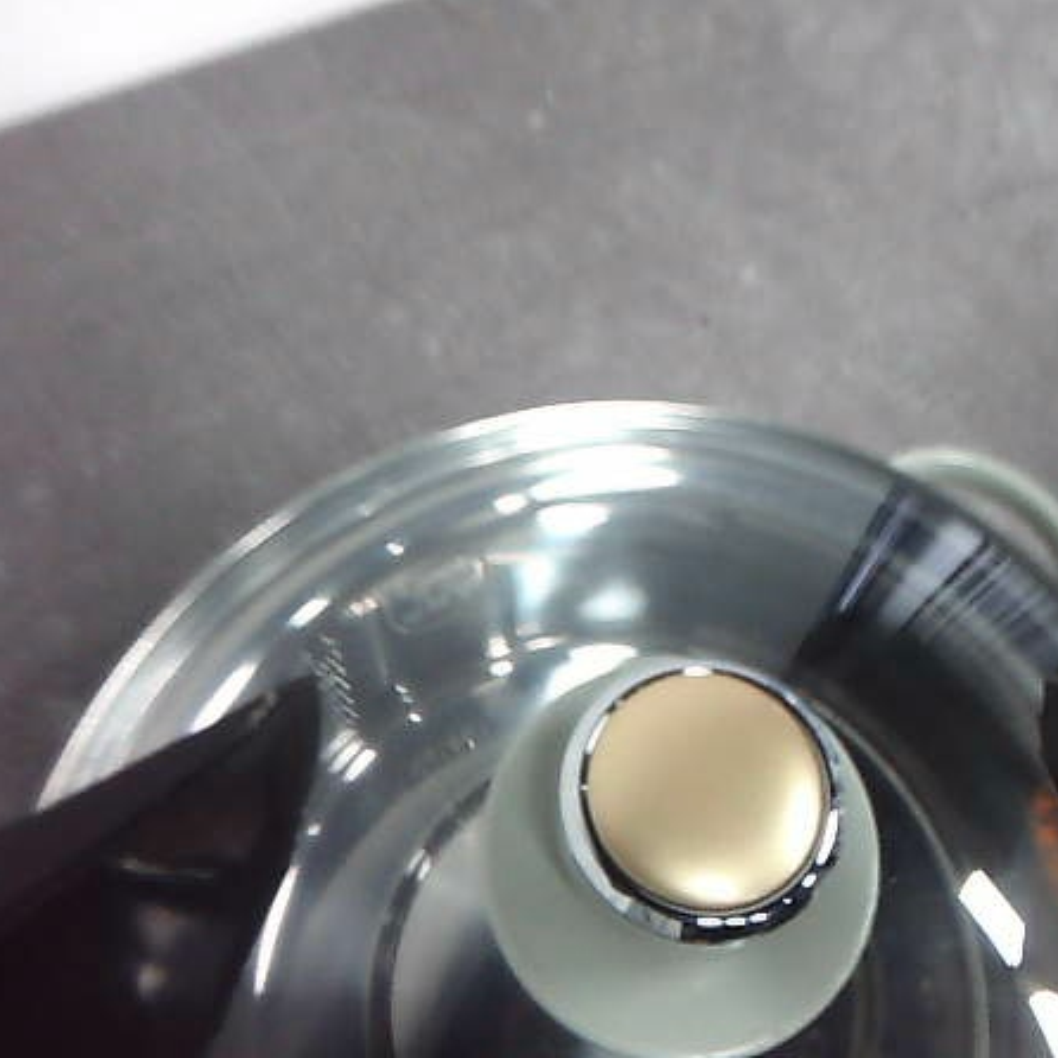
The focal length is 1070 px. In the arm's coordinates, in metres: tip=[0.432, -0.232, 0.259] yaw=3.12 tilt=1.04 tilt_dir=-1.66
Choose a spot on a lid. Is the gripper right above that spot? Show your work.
Lid: at (708, 696)
Spot straight below the gripper: (657, 850)
Error right in the picture ~ 0.008 m
Error up in the picture ~ 0.026 m
Picture right, in the arm's axes = (cos(yaw), sin(yaw)) = (cos(3.12), sin(3.12)) = (-1.000, 0.022)
Picture up, in the arm's axes = (-sin(yaw), cos(yaw)) = (-0.022, -1.000)
Move = error right * picture right + error up * picture up = 0.008 * (-1.000, 0.022) + 0.026 * (-0.022, -1.000) = (-0.009, -0.026) m
Goal = tip + move = (0.432, -0.232) + (-0.009, -0.026) = (0.423, -0.258) m
Distance to move = sqrt((-0.009)**2 + (-0.026)**2) = 0.028 m
Lined up (within 0.02 m)? 0.028 >= 0.02, so no
